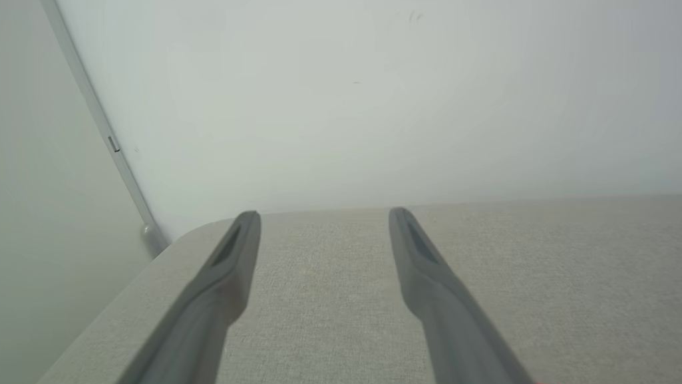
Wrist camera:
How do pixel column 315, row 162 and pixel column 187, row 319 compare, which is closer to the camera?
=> Pixel column 187, row 319, I think.
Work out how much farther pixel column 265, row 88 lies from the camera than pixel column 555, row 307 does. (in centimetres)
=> Just about 35.2 cm.
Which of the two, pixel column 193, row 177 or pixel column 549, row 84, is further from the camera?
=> That would be pixel column 193, row 177.
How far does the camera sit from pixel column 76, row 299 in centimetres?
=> Approximately 63.0 cm.
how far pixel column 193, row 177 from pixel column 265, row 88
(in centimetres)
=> About 28.5 cm.
